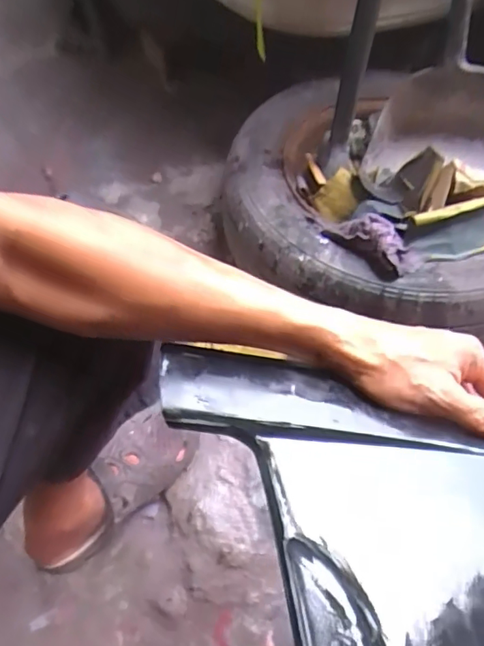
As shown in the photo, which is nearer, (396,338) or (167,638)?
(396,338)

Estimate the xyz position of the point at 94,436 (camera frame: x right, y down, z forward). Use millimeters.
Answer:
(-149, 116, 519)

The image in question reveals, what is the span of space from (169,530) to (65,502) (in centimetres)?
16.4

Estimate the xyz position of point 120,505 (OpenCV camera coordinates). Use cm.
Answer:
(-15.8, 23.7, 66.3)

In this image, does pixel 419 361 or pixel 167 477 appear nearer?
pixel 419 361

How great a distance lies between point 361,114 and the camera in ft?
3.080

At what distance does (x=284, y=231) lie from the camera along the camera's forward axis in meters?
0.755

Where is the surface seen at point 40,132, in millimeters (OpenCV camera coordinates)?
(-548, -518, 1390)

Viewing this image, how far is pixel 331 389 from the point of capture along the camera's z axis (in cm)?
36.7

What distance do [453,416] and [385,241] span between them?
14.58 inches

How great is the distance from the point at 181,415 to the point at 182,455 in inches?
14.98

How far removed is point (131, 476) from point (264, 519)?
188 mm

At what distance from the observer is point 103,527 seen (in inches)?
26.41

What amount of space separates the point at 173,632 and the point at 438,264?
23.59 inches

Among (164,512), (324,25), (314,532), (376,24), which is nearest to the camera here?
(314,532)

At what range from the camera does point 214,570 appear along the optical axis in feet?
2.154

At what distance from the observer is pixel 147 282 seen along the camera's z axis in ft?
1.087

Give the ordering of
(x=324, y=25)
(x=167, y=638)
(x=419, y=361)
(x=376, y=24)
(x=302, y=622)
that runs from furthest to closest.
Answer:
(x=376, y=24)
(x=324, y=25)
(x=167, y=638)
(x=419, y=361)
(x=302, y=622)

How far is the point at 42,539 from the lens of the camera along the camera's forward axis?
0.602 metres

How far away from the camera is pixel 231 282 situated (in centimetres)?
36.3

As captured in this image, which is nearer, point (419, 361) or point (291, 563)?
point (291, 563)

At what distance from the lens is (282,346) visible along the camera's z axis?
1.192 ft

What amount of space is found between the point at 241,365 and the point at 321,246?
395mm
